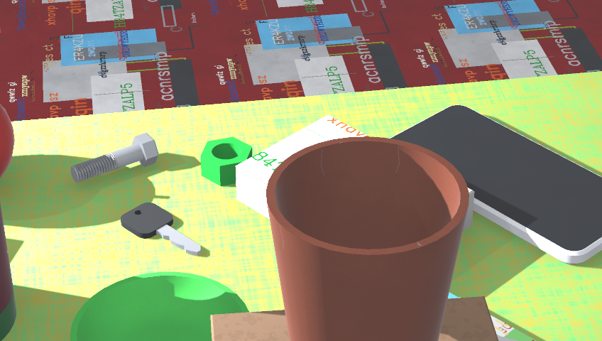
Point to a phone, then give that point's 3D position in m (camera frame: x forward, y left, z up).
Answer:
(518, 182), at (0.774, -0.118, -0.006)

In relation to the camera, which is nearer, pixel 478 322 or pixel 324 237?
pixel 324 237

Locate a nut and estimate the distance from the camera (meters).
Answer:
(223, 159), 0.784 meters

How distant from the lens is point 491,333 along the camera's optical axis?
57.2cm

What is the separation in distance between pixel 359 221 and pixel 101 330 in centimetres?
18.9

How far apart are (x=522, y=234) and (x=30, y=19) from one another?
221.4 cm

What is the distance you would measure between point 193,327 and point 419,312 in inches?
8.40

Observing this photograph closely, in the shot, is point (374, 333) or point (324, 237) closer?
point (374, 333)

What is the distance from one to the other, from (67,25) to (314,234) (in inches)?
92.43

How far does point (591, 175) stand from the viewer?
77.9 centimetres

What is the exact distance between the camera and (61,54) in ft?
8.922

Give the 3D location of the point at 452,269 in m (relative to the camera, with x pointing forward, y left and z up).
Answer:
(0.499, -0.053, -0.034)

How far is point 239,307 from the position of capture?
0.673 meters

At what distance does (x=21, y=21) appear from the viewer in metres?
2.826

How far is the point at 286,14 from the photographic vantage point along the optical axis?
2845 millimetres

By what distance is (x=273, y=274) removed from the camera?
0.723 metres

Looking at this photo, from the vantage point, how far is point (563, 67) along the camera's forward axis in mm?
2673

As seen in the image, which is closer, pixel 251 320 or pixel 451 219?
pixel 451 219

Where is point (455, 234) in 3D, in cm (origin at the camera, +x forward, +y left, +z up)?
(48.2, -5.2, -2.1)
